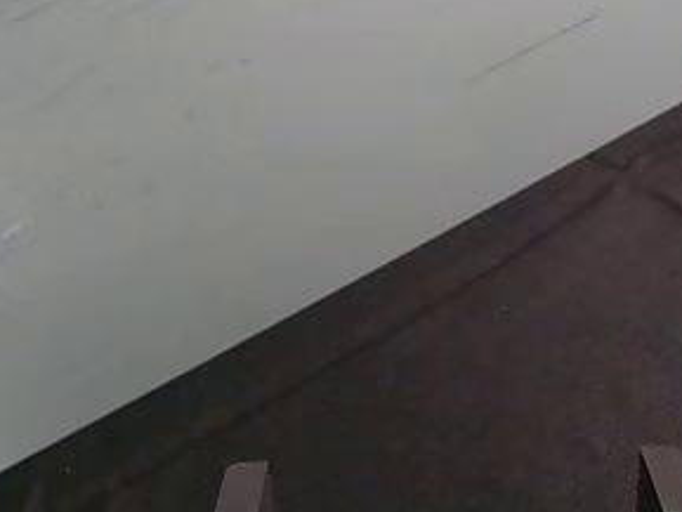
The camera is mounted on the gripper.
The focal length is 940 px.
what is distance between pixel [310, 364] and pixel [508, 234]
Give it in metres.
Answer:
about 0.130 m
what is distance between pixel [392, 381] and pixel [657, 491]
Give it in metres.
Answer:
about 0.303 m
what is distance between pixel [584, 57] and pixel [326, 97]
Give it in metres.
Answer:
about 0.199 m
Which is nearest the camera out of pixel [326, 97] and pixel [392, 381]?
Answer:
pixel [392, 381]
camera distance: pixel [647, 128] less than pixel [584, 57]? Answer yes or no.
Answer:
yes
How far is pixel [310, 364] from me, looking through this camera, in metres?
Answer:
about 0.508 m
